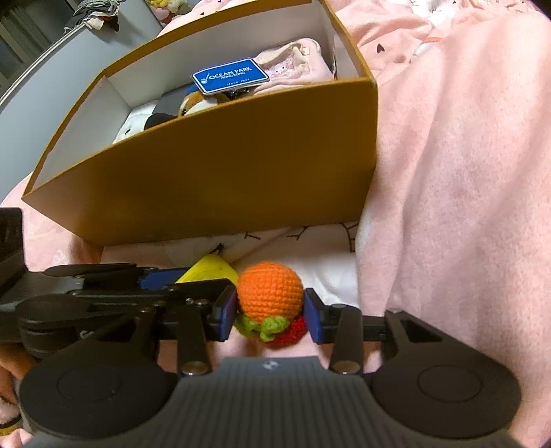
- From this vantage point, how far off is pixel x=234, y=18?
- About 20.7 centimeters.
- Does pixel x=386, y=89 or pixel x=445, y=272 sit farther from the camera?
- Pixel x=386, y=89.
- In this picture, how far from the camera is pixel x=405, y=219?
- About 11.3 centimeters.
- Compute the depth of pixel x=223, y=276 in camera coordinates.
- About 18.7 centimeters.
